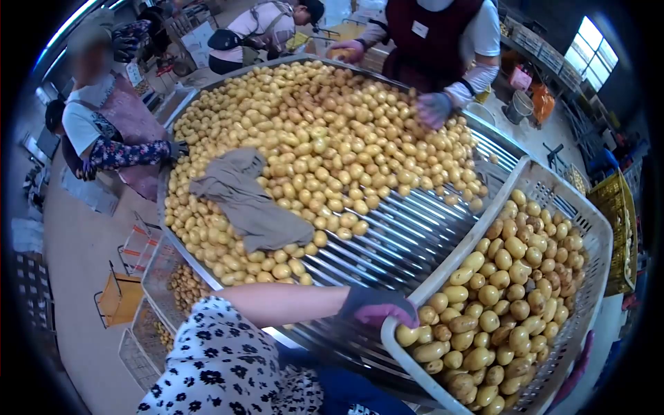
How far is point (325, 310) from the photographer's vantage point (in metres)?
0.286

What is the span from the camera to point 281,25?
0.953 m

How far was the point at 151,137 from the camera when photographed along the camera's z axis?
60.0cm

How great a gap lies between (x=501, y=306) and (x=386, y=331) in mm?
228

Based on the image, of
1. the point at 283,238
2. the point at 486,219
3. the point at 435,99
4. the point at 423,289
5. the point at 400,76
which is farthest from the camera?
the point at 400,76

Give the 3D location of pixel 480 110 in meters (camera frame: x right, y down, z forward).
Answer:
(1.308, -0.809, 1.417)

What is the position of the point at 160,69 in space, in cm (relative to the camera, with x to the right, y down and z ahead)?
(-217.2, -166.7, 161.4)

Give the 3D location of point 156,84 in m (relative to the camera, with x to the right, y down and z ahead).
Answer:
(-2.219, -1.494, 1.683)

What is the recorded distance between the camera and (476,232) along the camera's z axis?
294 mm

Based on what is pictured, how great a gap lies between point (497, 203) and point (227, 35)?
59.52 inches

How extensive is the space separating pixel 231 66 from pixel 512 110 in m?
3.177

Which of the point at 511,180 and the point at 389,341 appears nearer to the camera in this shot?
the point at 389,341

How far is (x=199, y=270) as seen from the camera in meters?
0.521

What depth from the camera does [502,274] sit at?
28.6 cm

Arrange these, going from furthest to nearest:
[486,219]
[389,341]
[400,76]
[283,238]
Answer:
[400,76] > [283,238] > [486,219] > [389,341]

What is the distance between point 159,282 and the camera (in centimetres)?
80.6

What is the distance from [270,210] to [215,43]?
4.100 feet

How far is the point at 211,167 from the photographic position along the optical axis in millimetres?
587

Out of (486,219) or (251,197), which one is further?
(251,197)

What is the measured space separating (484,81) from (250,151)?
81.1 cm

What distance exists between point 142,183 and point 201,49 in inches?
114.31

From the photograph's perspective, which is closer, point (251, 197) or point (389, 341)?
point (389, 341)

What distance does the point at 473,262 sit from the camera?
321 mm
